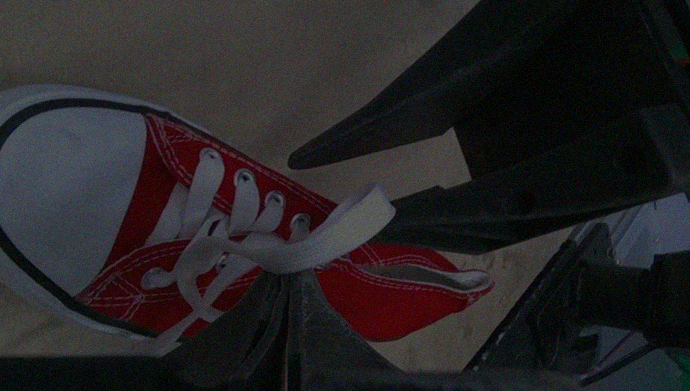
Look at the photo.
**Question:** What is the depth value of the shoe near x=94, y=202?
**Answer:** 14.9 centimetres

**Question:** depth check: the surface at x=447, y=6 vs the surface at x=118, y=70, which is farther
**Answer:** the surface at x=447, y=6

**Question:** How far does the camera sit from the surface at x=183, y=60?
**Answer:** 21.7 centimetres

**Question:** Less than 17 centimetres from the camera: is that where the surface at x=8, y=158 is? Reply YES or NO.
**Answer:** YES

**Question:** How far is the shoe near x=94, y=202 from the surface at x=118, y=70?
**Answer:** 7.4 centimetres

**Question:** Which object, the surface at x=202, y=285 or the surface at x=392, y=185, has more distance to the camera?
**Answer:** the surface at x=392, y=185

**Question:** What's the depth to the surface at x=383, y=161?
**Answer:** 31.5 centimetres

